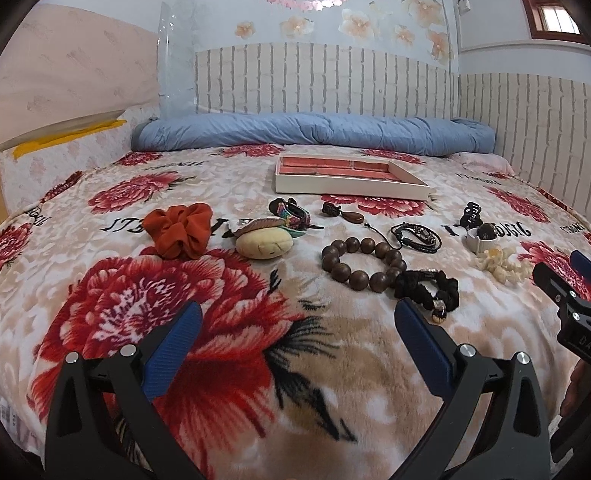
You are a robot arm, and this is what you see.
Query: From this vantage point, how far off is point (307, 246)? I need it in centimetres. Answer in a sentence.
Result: From where the picture was taken, point (307, 246) is about 28.6 centimetres away.
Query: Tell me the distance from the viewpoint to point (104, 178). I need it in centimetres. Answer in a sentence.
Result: The camera is separated from point (104, 178) by 62.1 centimetres.
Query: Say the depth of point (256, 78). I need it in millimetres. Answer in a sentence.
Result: Seen from the camera, point (256, 78) lies at a depth of 1187 millimetres.
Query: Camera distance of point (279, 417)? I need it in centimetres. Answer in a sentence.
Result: The camera is separated from point (279, 417) by 10.9 centimetres.
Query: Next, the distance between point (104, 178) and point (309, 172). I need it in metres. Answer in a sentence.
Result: Point (104, 178) and point (309, 172) are 0.741 metres apart.
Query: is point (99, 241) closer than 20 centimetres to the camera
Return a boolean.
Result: false
